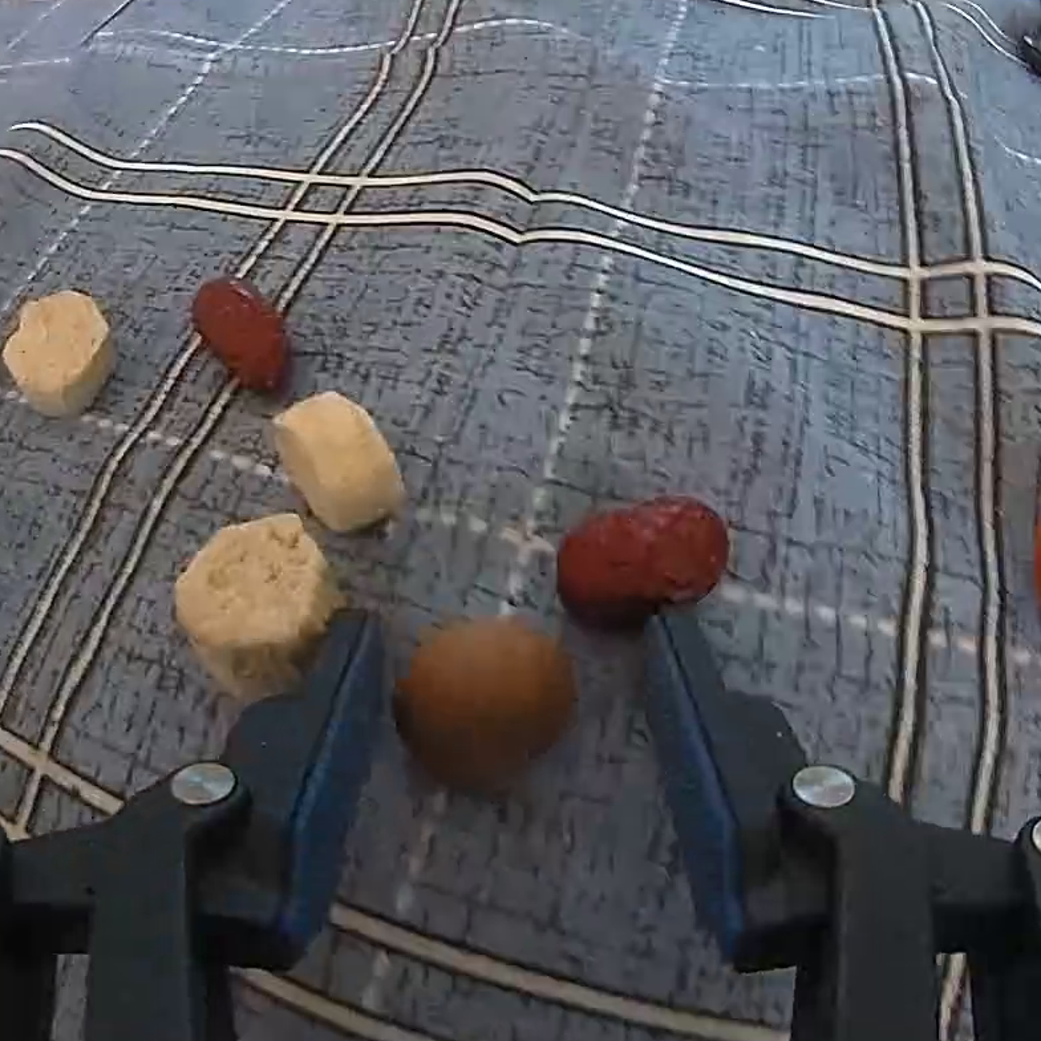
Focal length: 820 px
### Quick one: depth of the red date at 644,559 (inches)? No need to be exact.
5 inches

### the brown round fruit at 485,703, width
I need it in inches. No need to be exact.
1 inch

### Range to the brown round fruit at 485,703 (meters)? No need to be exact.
0.11 meters

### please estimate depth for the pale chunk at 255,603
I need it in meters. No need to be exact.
0.11 meters

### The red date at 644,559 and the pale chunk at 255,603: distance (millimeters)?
59 millimeters

